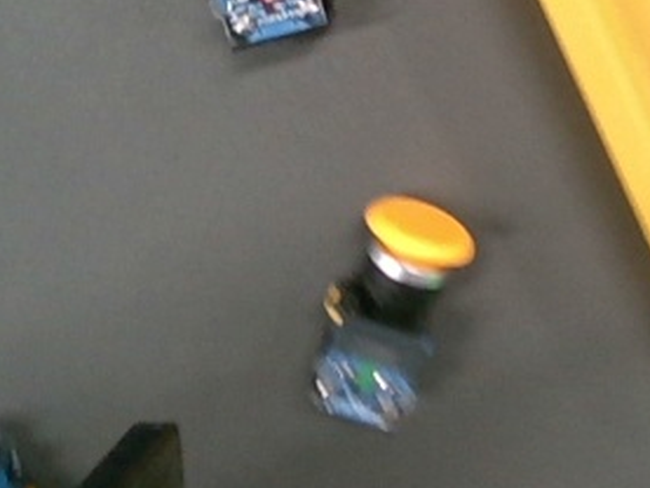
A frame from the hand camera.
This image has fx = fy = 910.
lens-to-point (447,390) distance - 36.9 cm
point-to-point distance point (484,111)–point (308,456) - 15.9 cm
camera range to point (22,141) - 35.2 cm
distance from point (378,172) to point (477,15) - 6.9 cm
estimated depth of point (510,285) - 35.0 cm
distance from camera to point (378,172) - 34.1 cm
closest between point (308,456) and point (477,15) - point (477,15)
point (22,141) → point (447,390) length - 18.6 cm
